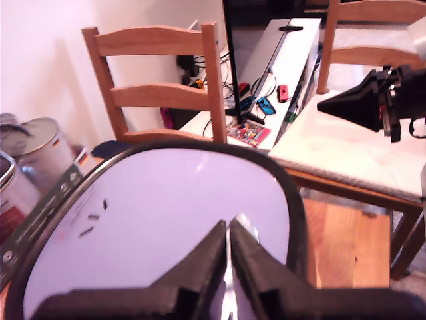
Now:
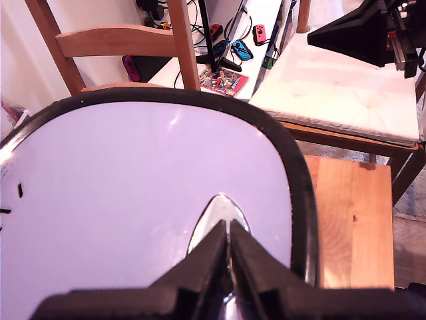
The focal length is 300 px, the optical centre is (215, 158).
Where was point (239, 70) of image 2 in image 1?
[263, 123]
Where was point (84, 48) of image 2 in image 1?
[132, 100]
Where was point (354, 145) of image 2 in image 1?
[368, 198]
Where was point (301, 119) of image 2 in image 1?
[318, 170]
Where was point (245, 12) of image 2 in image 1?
[270, 73]
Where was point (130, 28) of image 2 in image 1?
[173, 86]
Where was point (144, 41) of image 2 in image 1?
[182, 97]
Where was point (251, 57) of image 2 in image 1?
[274, 112]
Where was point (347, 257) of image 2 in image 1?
hidden
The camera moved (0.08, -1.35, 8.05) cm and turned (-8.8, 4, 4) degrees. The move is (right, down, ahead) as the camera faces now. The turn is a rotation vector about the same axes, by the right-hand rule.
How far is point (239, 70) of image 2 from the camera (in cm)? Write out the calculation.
In image 1: (263, 123)
Lens distortion: small
Without the rotation = (263, 123) rotated by (8.8, -4, -4) degrees = (239, 73)
Shift in y = 73 - 70 = 3 px, too small to triangulate
Estimated depth ≈ 109.5 cm
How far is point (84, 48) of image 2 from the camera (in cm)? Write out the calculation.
In image 1: (132, 100)
Lens distortion: small
Without the rotation = (132, 100) rotated by (8.8, -4, -4) degrees = (99, 56)
Shift in x = 99 - 84 = 15 px
Pixels from centre = 99 - 215 = -116 px
Depth = (focal length · move right - pixels from centre · move ahead) / shift = (300 · 0.08 - (-116) · 8.05) / 15 = (24 - (-933.8)) / 15 = 957.8 / 15 = 63.9 cm
